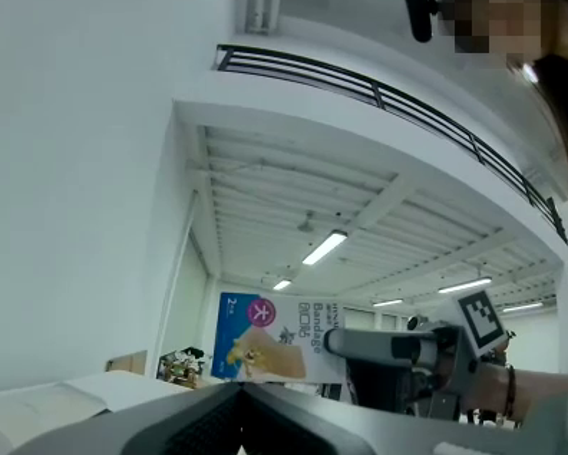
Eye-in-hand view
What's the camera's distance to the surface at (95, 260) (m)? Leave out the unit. 0.75
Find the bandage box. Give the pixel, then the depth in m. (276, 338), 0.18 m
